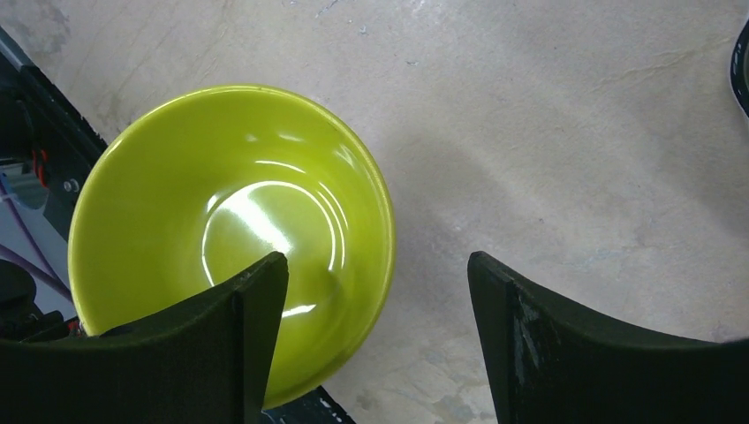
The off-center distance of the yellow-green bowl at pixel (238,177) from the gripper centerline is 6.0 cm left.
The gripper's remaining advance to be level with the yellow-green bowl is 3.5 cm.
